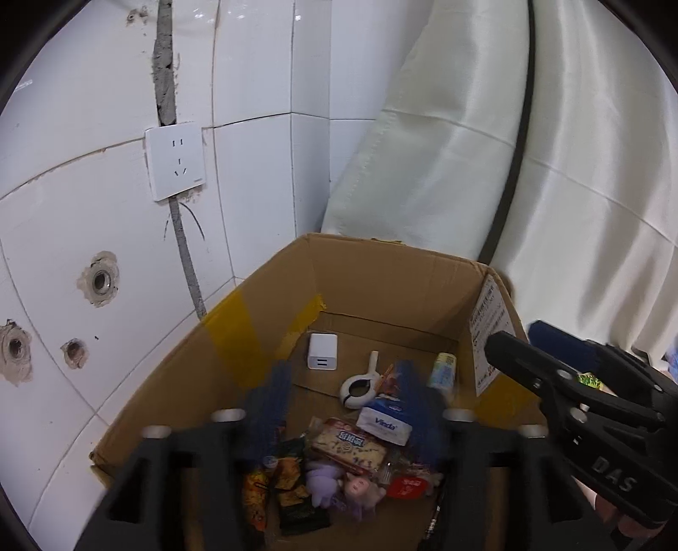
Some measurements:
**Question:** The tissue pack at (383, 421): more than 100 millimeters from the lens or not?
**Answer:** Yes.

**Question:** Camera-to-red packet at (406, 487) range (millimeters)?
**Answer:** 189 millimeters.

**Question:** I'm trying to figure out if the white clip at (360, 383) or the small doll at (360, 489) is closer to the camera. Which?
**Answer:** The small doll.

